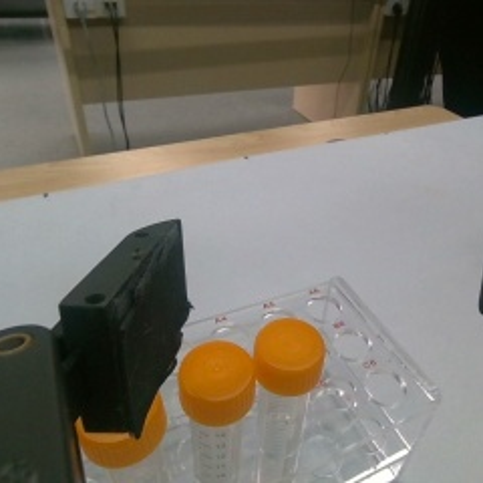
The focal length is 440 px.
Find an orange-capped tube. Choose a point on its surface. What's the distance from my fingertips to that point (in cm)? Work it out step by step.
Where the fingertips would meet: pixel (328, 249), depth ≈ 11.2 cm
Orange-capped tube: pixel (216, 367), depth ≈ 11.8 cm
Forward = object depth − fingertip depth = 11.8 − 11.2 = 0.6 cm
Right of the fingertips ≈ -3.0 cm
Down from the fingertips ≈ 3.2 cm
Distance = √(forward² + right² + down²) = √(0.6² + (-3.0)² + 3.2²) = 4.4 cm
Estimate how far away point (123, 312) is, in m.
0.069
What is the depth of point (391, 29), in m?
1.753
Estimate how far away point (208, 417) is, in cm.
11.5
